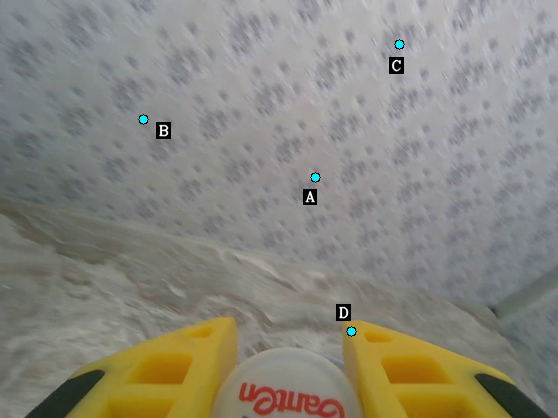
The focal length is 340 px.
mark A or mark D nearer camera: mark D
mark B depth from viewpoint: 467 millimeters
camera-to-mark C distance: 420 millimeters
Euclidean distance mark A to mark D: 485 millimeters
